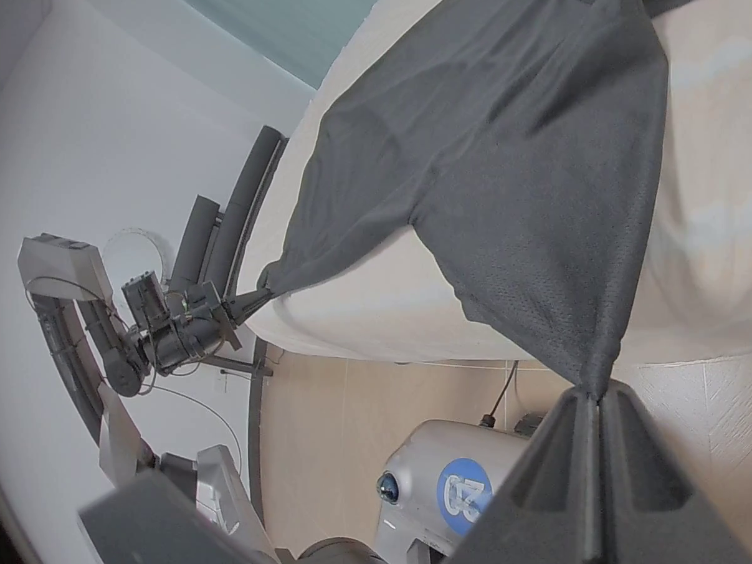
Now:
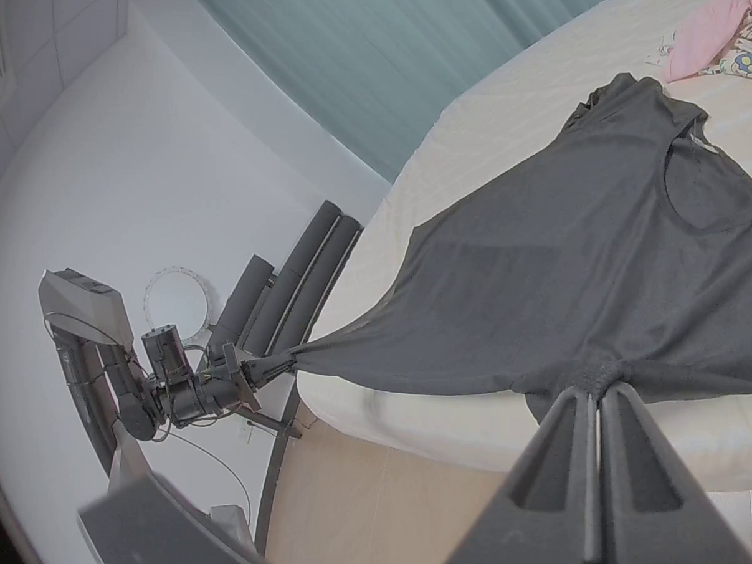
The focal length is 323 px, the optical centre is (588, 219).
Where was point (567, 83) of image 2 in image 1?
out of view
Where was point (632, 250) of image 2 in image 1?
[525, 37]
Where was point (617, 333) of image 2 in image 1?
[493, 123]
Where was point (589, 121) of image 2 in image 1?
out of view
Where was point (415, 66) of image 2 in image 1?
out of view
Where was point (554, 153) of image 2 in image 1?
out of view
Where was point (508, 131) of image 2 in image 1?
out of view
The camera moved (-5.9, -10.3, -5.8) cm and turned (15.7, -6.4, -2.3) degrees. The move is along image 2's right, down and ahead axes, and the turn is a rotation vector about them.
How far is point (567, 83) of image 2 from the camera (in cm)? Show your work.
Same point in image 1: out of view, so can't triangulate
Depth by eye ≈ 72.0 cm
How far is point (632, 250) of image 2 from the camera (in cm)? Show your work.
Same point in image 1: (525, 37)
Lens distortion: too large to triangulate
Depth by eye ≈ 31.3 cm
